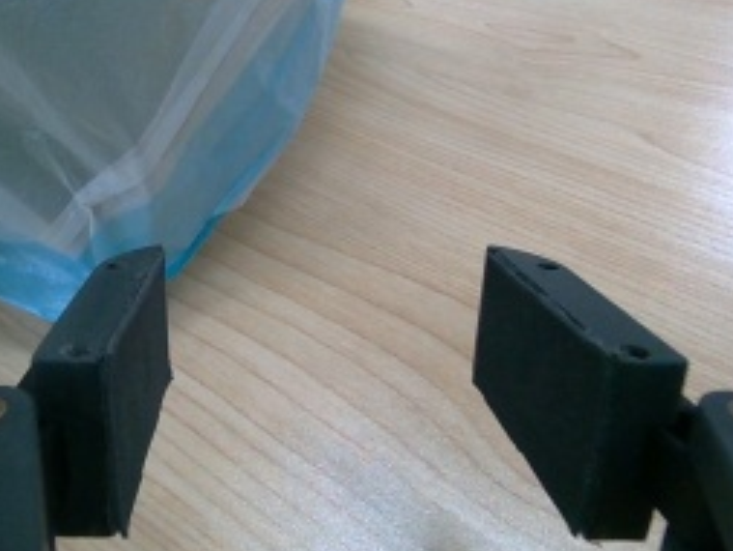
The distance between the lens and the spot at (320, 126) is 231 mm.
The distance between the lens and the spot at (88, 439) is 67 mm.
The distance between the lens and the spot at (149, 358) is 89 mm.
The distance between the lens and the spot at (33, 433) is 58 mm.
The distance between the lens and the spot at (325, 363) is 162 mm.
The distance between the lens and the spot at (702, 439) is 70 mm.
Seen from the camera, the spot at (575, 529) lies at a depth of 81 mm.
